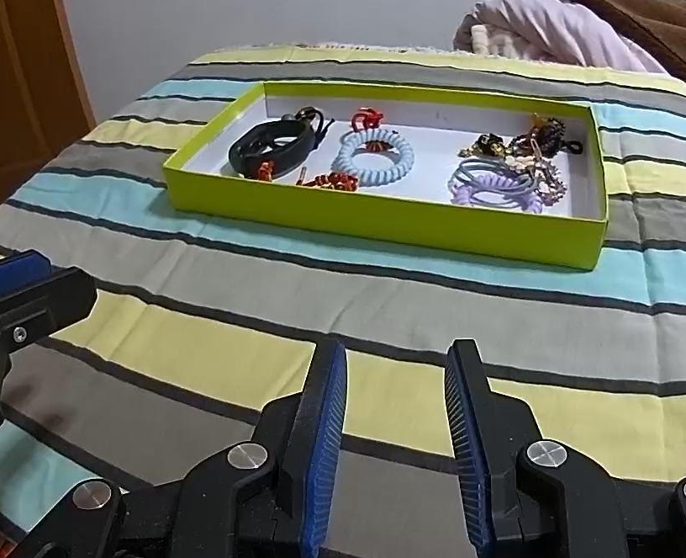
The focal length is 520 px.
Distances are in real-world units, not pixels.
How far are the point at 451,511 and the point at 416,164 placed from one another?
24.5 centimetres

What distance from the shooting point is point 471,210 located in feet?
0.861

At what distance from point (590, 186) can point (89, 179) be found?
385 mm

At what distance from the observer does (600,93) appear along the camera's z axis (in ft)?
1.379

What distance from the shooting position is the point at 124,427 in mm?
219

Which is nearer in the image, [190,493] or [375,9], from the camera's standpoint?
[190,493]

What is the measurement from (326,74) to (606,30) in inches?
15.90

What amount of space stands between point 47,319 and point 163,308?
5.16 inches

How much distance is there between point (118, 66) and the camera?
1.310 meters

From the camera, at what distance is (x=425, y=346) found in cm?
24.1

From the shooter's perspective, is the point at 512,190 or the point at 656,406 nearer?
the point at 656,406

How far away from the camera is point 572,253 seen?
260 millimetres

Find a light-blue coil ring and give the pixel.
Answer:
[374,157]

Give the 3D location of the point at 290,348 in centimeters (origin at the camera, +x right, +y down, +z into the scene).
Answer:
(-2.6, 3.3, 24.9)

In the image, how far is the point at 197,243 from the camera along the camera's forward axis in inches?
12.48

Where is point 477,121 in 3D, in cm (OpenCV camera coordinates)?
(10.4, -12.2, 37.9)

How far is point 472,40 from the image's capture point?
762 mm

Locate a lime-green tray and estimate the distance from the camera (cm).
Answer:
(386, 214), 28.4 cm

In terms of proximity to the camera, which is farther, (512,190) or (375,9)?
(375,9)

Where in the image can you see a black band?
(274, 148)
